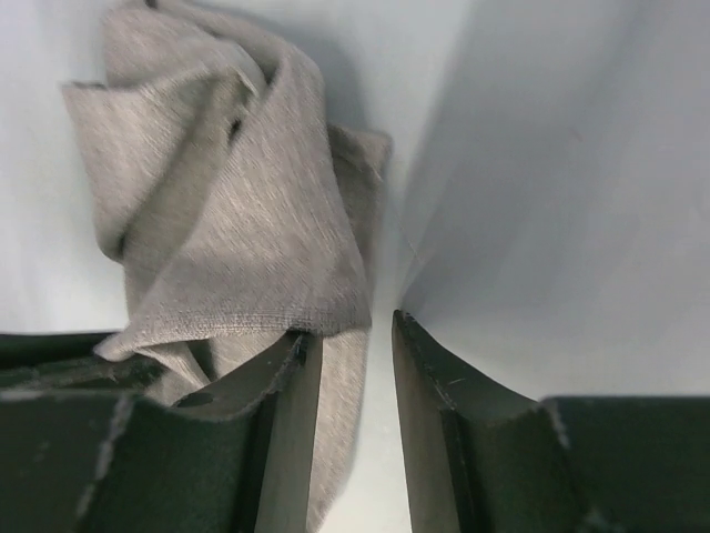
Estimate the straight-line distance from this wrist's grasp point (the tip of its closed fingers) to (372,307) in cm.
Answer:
1.0

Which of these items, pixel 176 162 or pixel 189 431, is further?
pixel 176 162

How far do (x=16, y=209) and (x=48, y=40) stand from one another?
115mm

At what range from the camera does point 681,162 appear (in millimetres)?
103

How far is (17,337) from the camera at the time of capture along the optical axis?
0.152m

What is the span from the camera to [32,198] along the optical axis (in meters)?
0.248

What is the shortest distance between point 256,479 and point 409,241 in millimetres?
94

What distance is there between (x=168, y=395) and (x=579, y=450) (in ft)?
0.580

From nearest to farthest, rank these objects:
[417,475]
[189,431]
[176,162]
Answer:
1. [189,431]
2. [417,475]
3. [176,162]

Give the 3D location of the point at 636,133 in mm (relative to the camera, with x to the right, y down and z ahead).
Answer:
(69, -31, 105)

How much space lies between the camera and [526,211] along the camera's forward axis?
124 millimetres

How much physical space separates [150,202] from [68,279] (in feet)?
0.497

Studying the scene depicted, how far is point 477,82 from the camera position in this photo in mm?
116

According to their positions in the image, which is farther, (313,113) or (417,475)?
(313,113)

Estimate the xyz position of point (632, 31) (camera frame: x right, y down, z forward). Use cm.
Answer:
(6.4, -5.3, 9.9)

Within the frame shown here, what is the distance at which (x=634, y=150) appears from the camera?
0.350 feet

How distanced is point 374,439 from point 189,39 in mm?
165

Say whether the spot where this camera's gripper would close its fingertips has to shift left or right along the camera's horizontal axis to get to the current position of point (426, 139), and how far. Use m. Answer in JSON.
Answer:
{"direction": "right", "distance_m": 0.022}

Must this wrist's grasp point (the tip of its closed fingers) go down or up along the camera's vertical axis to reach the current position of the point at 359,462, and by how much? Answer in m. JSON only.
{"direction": "down", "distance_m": 0.076}

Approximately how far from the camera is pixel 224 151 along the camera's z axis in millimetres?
136

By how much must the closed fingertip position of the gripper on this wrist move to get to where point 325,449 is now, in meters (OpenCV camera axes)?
(-0.013, 0.067, 0.041)

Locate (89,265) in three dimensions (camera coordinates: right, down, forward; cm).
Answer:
(-15.2, 0.3, 24.3)

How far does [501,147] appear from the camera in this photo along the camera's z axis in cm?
12.0

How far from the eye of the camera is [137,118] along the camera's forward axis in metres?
0.124

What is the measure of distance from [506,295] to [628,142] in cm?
5.4

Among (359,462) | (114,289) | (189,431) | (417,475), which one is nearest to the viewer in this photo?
(189,431)
